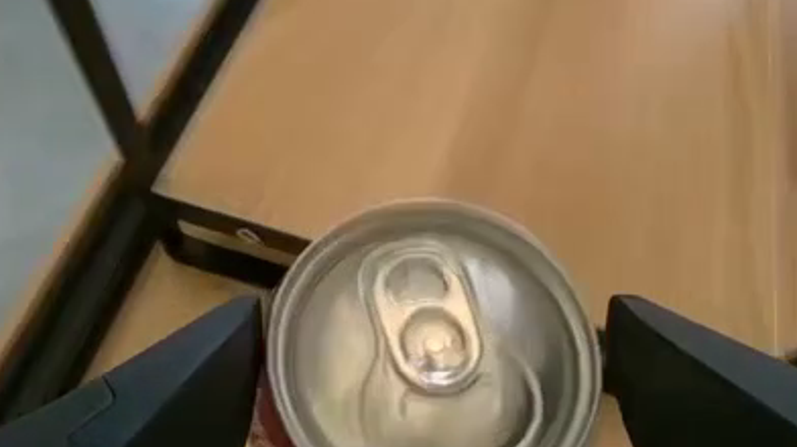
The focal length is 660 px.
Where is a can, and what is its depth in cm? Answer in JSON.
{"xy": [432, 387], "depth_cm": 10.0}
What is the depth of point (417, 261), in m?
0.111
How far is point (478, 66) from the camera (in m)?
0.242
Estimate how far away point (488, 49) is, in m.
0.246
